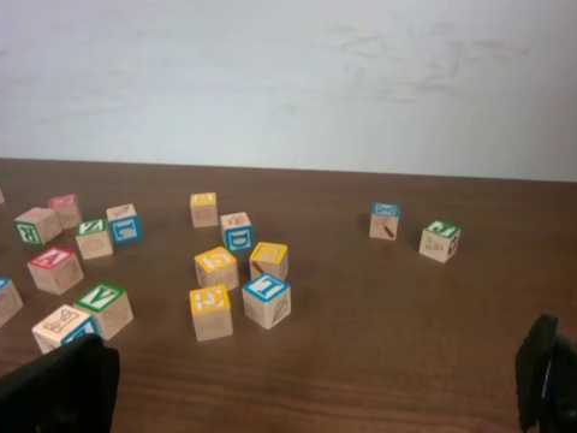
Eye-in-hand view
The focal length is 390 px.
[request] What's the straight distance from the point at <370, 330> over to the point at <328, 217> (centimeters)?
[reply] 19.6
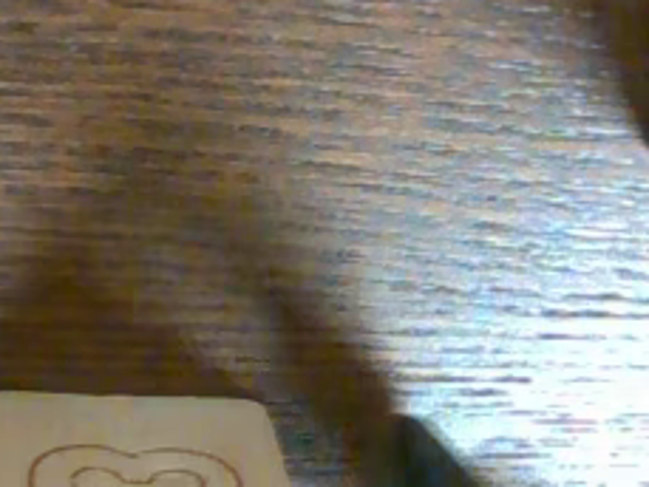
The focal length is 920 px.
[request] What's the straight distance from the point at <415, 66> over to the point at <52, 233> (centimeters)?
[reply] 3.8
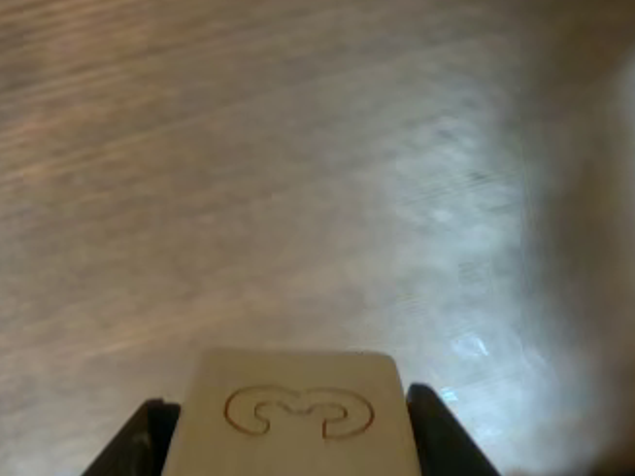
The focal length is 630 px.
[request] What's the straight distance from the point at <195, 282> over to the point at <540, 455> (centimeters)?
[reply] 15.9
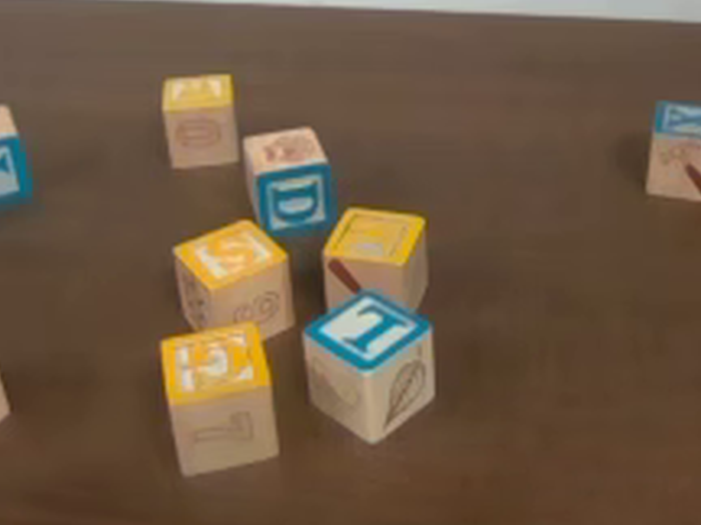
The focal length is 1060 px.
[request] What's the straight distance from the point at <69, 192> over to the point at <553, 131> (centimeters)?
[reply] 22.4
